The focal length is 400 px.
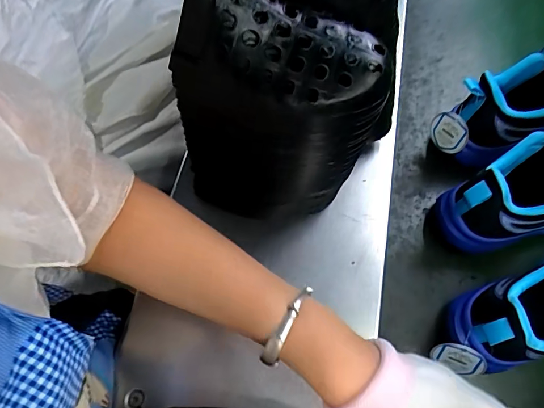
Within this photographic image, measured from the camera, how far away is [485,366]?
1.164 ft

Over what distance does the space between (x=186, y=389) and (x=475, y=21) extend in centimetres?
61.2

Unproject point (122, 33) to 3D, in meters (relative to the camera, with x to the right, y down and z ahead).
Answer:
(-0.215, -0.248, 0.604)

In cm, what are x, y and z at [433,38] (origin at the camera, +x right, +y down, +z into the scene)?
(23.0, -23.5, 55.4)

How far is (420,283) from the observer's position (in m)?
0.42

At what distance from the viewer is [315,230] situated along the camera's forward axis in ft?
1.41

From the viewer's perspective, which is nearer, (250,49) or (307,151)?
(250,49)

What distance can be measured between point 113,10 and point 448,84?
51.3 cm

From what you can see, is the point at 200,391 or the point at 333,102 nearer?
the point at 333,102

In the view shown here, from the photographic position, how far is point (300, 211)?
0.43m

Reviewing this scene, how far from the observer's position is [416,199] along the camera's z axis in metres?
0.46

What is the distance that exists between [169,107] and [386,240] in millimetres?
340

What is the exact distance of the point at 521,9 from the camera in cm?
59.5

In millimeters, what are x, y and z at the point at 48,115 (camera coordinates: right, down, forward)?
(-127, -51, 243)

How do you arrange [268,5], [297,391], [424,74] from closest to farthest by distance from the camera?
1. [268,5]
2. [297,391]
3. [424,74]

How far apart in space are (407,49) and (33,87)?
0.46m

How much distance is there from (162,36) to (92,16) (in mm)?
163

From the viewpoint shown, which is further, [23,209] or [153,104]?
[153,104]

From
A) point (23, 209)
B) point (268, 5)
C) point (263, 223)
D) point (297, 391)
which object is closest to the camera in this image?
point (23, 209)

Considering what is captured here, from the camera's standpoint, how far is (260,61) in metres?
0.26

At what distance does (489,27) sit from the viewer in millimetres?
575

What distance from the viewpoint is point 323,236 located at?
425 millimetres

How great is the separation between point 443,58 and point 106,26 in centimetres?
49.2
